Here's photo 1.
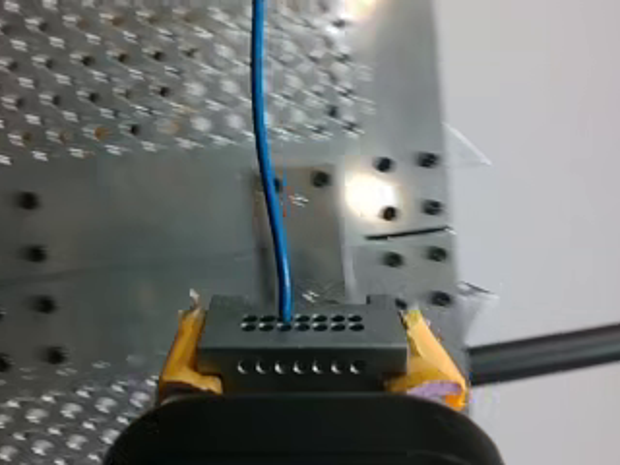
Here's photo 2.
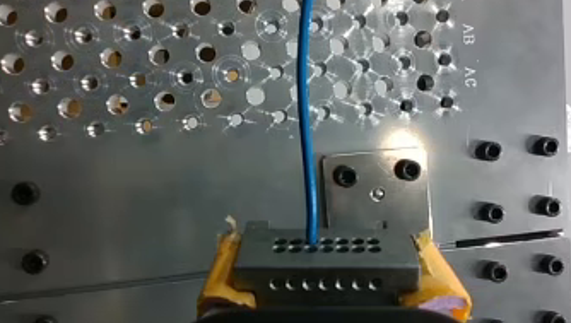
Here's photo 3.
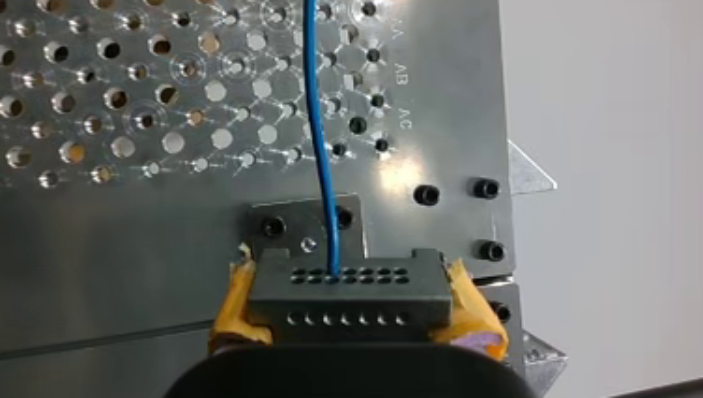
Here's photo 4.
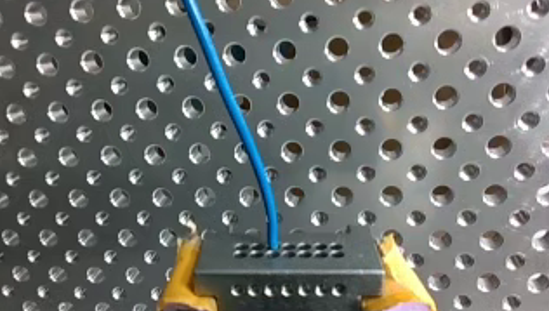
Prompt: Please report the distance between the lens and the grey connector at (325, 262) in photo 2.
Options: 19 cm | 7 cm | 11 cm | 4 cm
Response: 11 cm

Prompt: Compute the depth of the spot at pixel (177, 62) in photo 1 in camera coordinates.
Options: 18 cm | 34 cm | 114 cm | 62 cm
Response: 34 cm

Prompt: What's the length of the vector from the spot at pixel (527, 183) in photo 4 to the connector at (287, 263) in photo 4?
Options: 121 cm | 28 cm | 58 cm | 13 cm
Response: 13 cm

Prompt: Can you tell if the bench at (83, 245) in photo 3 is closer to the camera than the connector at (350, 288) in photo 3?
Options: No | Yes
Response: No

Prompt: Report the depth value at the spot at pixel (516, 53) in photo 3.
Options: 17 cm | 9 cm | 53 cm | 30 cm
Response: 30 cm

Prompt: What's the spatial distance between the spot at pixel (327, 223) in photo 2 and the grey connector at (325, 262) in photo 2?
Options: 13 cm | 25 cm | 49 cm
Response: 13 cm

